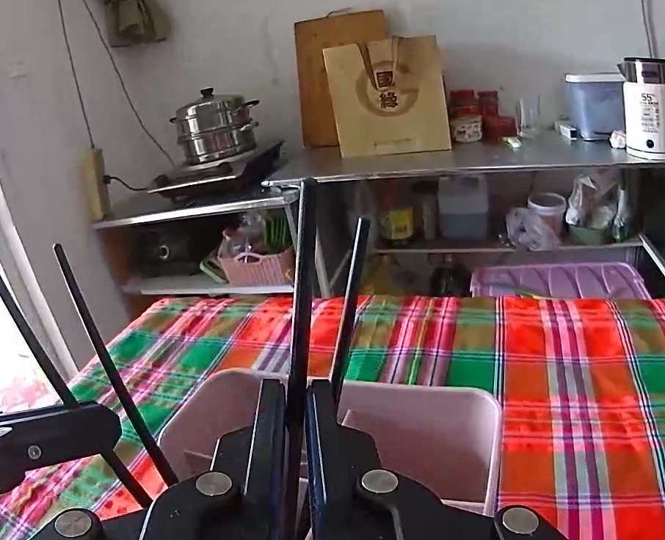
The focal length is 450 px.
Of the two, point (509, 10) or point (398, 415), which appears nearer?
point (398, 415)

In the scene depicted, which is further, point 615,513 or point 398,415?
point 615,513

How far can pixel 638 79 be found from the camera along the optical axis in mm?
809

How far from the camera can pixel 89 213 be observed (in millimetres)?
1321

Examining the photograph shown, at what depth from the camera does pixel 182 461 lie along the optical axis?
20.0cm

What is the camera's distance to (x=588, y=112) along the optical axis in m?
1.062

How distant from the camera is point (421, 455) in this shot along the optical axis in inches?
8.17

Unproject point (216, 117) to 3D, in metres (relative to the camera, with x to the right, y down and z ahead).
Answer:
(-0.340, -0.457, 1.266)

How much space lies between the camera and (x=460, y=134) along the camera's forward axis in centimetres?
123.8

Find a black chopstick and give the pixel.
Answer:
[302,287]

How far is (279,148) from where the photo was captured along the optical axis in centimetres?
144.8

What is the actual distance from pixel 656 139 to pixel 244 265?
1144mm

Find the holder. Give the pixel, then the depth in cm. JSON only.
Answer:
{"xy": [426, 398], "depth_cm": 19.7}

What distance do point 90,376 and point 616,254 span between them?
143.5 cm

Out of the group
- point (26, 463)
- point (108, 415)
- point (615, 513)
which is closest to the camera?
point (26, 463)

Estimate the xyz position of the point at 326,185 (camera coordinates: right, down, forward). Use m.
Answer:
(-0.016, -0.244, 1.304)

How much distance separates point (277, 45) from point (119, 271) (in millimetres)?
960

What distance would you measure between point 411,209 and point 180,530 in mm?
1411

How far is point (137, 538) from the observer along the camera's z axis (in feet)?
0.208
